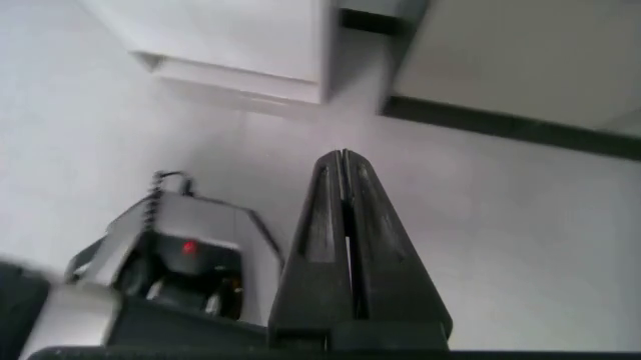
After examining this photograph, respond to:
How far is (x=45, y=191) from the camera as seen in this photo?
1039mm

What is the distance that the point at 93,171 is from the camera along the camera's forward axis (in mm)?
1045

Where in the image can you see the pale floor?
(521, 230)

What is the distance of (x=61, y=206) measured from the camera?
1037mm
